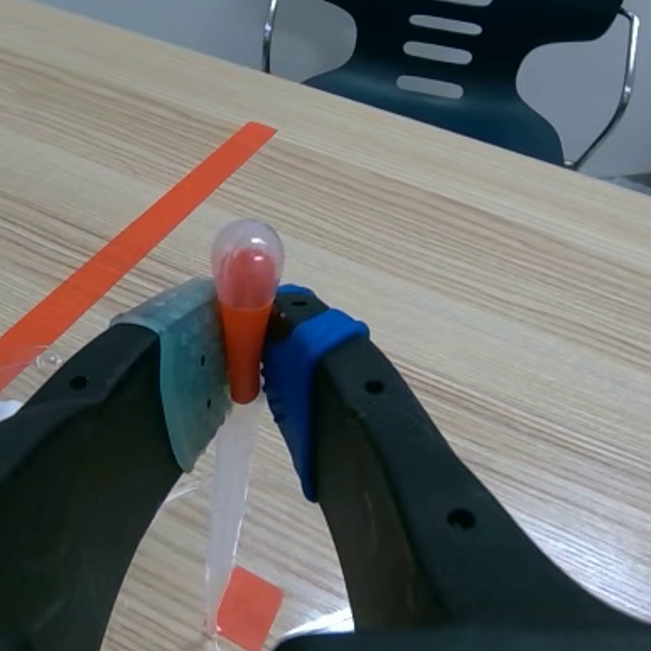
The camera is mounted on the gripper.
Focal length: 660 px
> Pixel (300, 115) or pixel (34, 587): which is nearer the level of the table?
pixel (300, 115)
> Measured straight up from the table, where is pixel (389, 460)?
approximately 15.3 centimetres
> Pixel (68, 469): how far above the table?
approximately 14.5 centimetres
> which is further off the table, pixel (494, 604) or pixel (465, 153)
pixel (494, 604)
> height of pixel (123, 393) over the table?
approximately 14.3 centimetres
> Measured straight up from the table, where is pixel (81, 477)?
approximately 14.2 centimetres
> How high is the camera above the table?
approximately 21.6 centimetres
